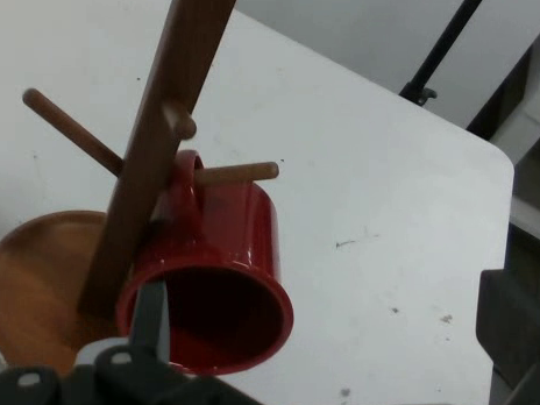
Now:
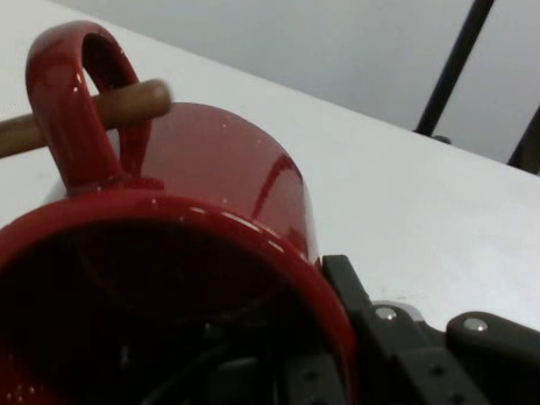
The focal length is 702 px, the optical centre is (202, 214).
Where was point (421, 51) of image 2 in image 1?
[430, 0]
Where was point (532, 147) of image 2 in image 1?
[513, 87]
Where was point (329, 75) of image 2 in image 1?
[348, 7]
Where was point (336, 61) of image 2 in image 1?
out of view
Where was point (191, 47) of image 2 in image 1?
out of view
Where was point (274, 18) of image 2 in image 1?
out of view
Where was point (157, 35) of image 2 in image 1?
out of view
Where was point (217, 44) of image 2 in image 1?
out of view
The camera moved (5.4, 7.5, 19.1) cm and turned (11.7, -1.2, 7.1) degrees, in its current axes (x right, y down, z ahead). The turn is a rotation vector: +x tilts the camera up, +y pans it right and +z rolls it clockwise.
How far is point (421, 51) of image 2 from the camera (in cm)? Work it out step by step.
Same point in image 1: (430, 0)
Lens distortion: small
With the camera's turn undone = (430, 0) rotated by (-11.7, 1.2, -7.1) degrees = (418, 122)
Parallax in y = 122 - 51 = 71 px
Pixels from centre = 122 - 214 = -92 px
Depth = (focal length · move down - pixels from centre · move ahead) / parallax = (702 · 7.5 - (-92) · 19.1) / 71 = (5265 - (-1757.2)) / 71 = 7022.2 / 71 = 98.9 cm
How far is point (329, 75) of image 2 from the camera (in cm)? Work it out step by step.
Same point in image 1: (348, 7)
Lens distortion: small
With the camera's turn undone = (348, 7) rotated by (-11.7, 1.2, -7.1) degrees = (340, 139)
Parallax in y = 139 - 75 = 64 px
Pixels from centre = 139 - 214 = -75 px
Depth = (focal length · move down - pixels from centre · move ahead) / parallax = (702 · 7.5 - (-75) · 19.1) / 64 = (5265 - (-1432.5)) / 64 = 6697.5 / 64 = 104.6 cm
